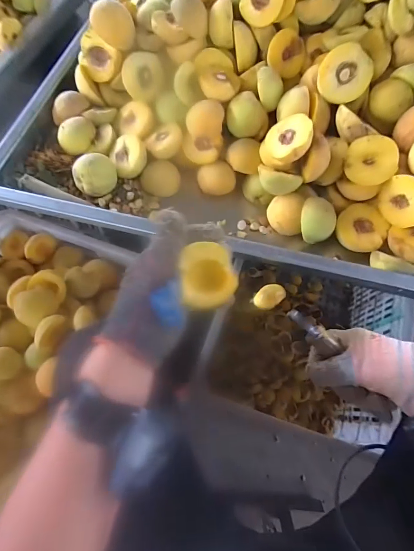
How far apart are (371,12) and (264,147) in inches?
11.02

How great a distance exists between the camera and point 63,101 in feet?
1.722

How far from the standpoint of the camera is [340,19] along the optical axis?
1.642ft

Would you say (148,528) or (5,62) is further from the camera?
(5,62)

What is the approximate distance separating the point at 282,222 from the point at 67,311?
1.402 feet

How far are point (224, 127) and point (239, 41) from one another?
6.00 inches

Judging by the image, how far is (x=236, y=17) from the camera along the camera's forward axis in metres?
0.489

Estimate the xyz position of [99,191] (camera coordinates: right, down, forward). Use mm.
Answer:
(-166, -130, 478)

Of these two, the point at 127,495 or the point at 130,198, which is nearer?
the point at 127,495

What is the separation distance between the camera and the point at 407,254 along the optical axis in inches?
16.90

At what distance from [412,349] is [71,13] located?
0.862 metres

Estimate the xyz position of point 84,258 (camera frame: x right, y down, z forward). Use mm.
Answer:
(-264, -36, 669)

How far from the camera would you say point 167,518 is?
33.5 cm

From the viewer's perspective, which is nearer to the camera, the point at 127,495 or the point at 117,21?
the point at 127,495

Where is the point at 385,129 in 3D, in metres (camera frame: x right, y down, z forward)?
(0.271, -0.222, 0.471)

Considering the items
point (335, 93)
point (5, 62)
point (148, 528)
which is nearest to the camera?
point (148, 528)

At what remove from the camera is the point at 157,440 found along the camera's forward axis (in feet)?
1.204

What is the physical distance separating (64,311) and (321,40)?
2.109 ft

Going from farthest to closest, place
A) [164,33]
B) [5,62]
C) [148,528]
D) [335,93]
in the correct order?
[5,62], [164,33], [335,93], [148,528]

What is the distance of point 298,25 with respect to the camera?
20.36 inches

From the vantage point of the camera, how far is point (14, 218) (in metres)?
0.652

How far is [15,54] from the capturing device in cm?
59.5

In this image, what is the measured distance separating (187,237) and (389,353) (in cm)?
23.1
